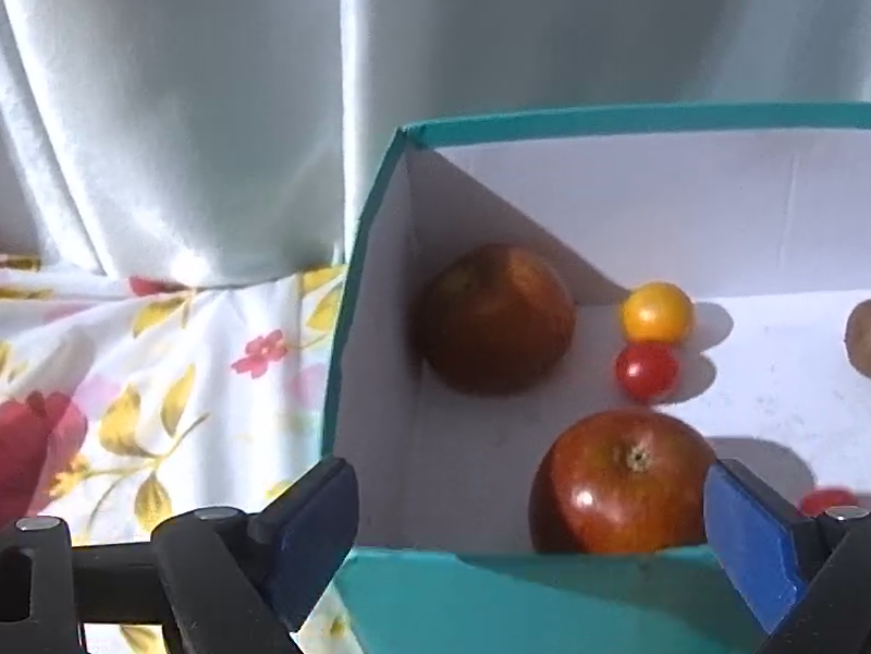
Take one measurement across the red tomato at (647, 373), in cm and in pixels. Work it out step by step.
True span ≈ 2.9 cm
Edges: (613, 373), (681, 373)
Span in pixels = 681 - 613 = 68 px
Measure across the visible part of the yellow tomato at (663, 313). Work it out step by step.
True span ≈ 3.4 cm
Edges: (619, 312), (693, 315)
Span in pixels = sqrt((693 - 619)^2 + (315 - 312)^2) = 74 px
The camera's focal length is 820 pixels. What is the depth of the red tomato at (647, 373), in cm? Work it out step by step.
Depth = focal length * true span / span in pixels = 820 * 2.9 / 68 = 35.0 cm
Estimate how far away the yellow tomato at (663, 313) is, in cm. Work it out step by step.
Depth = focal length * true span / span in pixels = 820 * 3.4 / 74 = 37.7 cm
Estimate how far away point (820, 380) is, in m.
0.355
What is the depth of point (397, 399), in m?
0.319
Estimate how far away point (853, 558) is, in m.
0.087
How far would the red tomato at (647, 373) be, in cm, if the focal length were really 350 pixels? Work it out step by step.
Depth = focal length * true span / span in pixels = 350 * 2.9 / 68 = 14.9 cm
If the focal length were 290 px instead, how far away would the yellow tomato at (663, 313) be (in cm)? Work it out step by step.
Depth = focal length * true span / span in pixels = 290 * 3.4 / 74 = 13.3 cm
